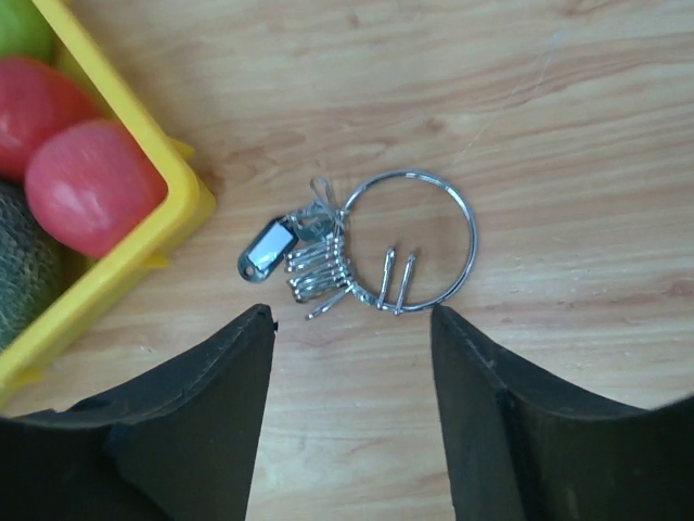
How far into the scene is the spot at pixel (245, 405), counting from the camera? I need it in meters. The depth of the spot at pixel (245, 405) is 0.109 meters.
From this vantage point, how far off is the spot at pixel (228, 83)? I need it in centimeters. The spot at pixel (228, 83) appears at a camera distance of 30.2 centimeters.
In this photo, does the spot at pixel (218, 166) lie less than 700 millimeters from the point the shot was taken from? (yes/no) yes
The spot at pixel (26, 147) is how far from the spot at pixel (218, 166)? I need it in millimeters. As the crow flies, the spot at pixel (218, 166) to the spot at pixel (26, 147) is 106 millimeters.
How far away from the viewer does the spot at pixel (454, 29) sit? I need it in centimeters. From the viewpoint of this photo, the spot at pixel (454, 29) is 27.2 centimeters away.
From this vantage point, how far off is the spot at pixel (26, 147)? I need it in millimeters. The spot at pixel (26, 147) has a depth from the camera of 261 millimeters.
